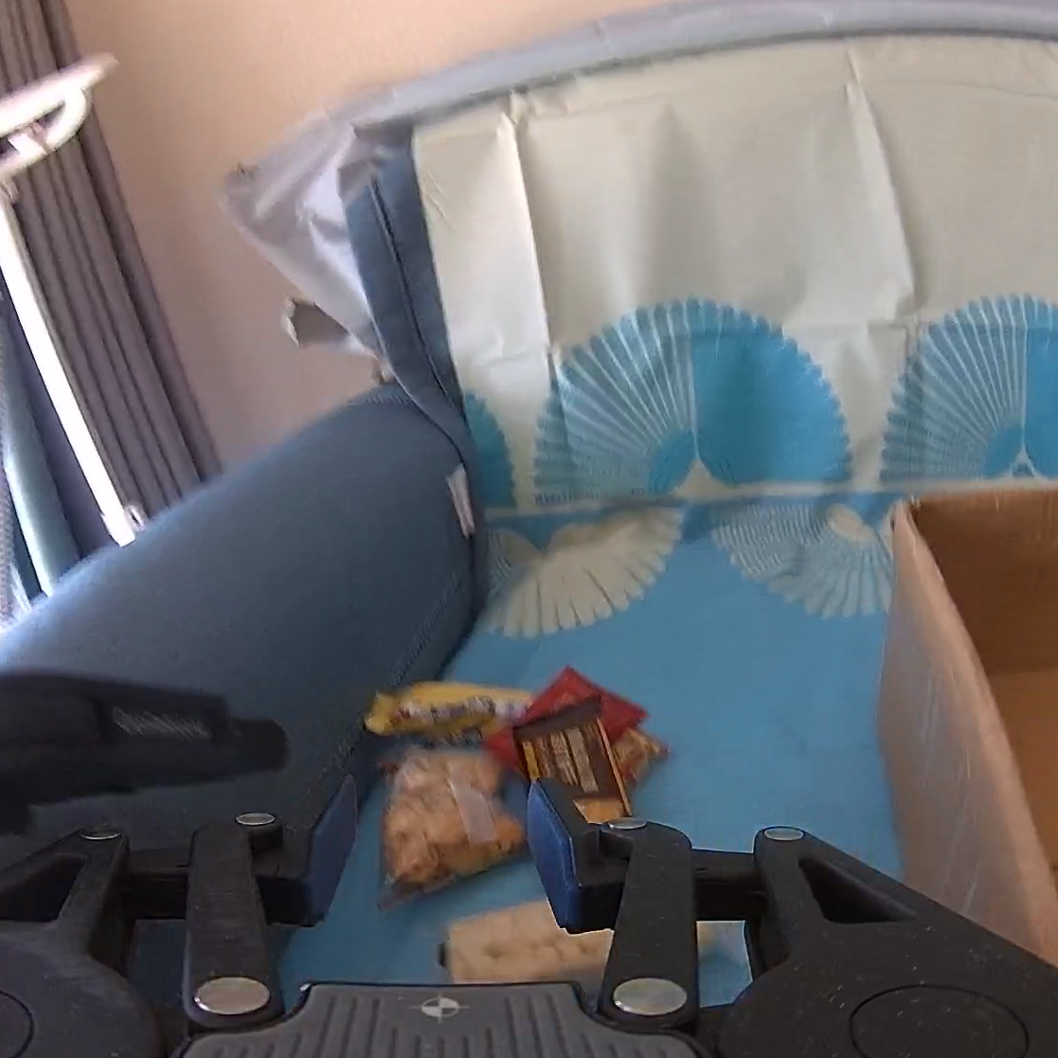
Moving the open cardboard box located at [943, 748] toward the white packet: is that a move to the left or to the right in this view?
left
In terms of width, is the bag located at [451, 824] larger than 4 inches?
no
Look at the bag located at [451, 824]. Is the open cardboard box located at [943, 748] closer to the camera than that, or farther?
closer
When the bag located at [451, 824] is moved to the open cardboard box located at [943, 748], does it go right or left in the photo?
right
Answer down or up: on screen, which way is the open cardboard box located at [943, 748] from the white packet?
up
